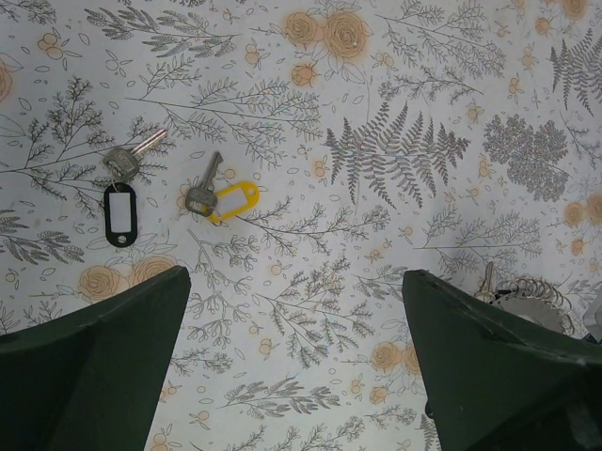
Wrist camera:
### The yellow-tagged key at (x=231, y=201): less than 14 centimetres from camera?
No

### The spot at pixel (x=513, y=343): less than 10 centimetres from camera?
Yes

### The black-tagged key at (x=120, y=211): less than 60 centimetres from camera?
Yes

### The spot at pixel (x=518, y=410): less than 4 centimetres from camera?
No

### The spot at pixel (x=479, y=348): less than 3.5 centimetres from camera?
No

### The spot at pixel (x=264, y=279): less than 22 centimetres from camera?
No

